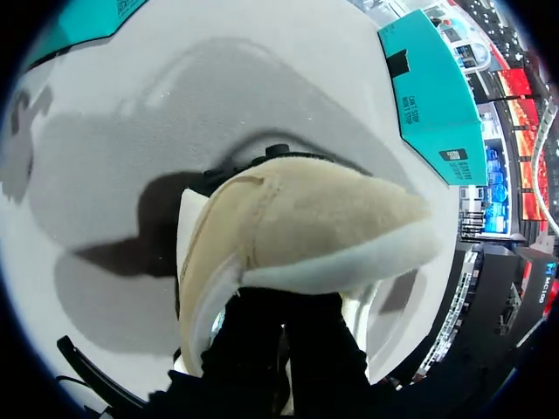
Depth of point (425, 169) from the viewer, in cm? 28.6 cm
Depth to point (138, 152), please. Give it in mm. 96 mm
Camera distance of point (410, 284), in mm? 268 mm
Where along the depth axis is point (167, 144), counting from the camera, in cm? 10.6 cm
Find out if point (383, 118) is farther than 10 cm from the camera yes
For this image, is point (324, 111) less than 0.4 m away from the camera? yes
